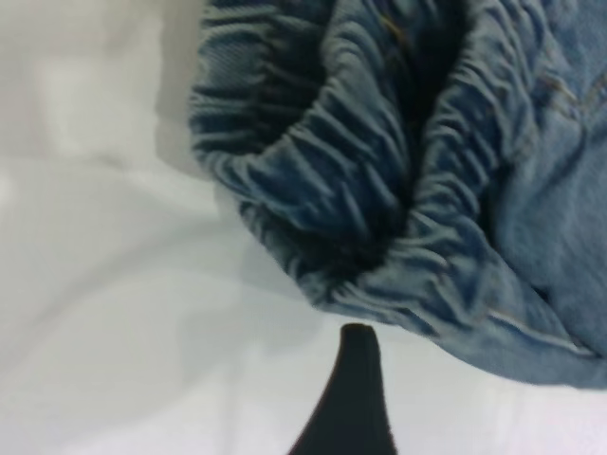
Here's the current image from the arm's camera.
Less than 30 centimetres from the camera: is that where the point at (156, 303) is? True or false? True.
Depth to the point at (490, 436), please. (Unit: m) 0.212
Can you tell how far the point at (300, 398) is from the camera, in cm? 16.7
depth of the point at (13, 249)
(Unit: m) 0.125
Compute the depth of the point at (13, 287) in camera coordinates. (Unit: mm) 126
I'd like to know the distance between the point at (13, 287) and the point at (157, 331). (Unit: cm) 3.4
